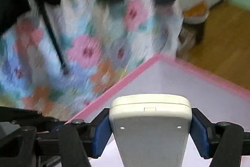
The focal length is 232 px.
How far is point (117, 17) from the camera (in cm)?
108.5
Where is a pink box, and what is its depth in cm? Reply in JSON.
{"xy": [215, 85], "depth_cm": 33.9}
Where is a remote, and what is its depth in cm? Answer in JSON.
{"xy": [150, 135], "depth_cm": 12.4}
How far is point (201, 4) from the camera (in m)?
1.626
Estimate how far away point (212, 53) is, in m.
1.747
